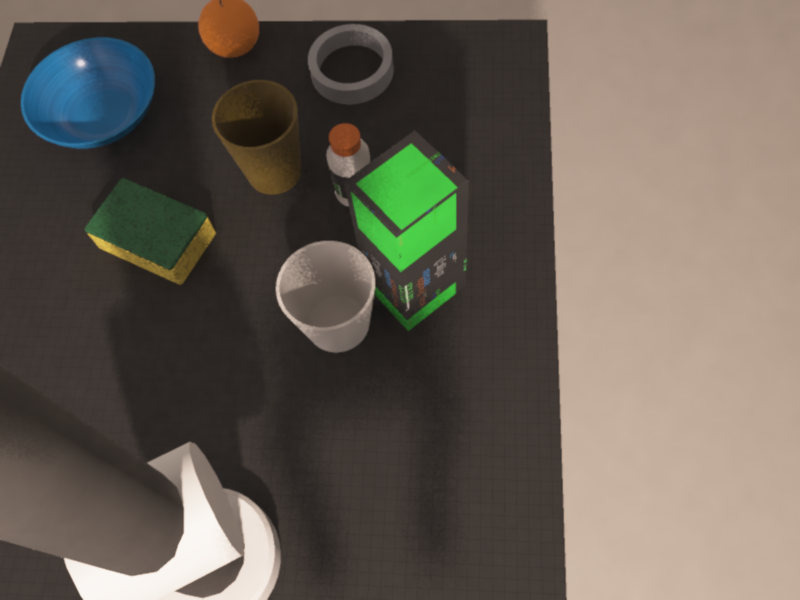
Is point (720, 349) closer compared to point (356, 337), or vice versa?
point (356, 337)

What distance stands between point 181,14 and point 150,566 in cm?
181.1

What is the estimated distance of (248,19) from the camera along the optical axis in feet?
3.015

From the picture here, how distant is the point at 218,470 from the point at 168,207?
271mm

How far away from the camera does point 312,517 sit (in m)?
0.732

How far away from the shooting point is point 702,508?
58.05 inches

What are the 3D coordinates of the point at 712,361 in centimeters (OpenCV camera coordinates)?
(60.6, 11.9, 158.9)

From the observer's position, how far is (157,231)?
822 mm

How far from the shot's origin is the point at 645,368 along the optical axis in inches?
62.65

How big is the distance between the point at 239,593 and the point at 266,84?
0.479 m

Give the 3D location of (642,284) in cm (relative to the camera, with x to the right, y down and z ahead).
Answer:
(49.3, -3.2, 166.6)

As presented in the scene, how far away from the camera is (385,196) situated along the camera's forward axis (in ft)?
2.113

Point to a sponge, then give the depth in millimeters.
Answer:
[151,230], 823 millimeters

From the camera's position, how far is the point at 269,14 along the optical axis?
203.3 centimetres

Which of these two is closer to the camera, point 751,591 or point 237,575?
point 237,575

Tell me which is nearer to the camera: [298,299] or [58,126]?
[298,299]

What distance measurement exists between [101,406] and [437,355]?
12.87 inches

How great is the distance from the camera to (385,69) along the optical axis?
91.0cm

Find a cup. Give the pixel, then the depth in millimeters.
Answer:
(260, 125), 866 millimeters
